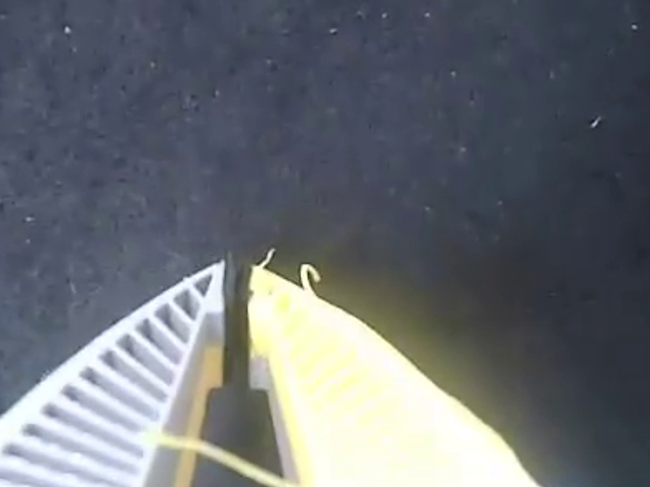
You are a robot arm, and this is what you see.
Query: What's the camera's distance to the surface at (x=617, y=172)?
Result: 13.7 centimeters
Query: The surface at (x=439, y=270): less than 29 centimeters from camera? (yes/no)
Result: yes
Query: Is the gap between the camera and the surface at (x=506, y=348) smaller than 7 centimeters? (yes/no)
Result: no
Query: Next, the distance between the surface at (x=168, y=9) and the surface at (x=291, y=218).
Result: 4.4 centimeters
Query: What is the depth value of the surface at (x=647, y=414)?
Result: 13.9 centimeters
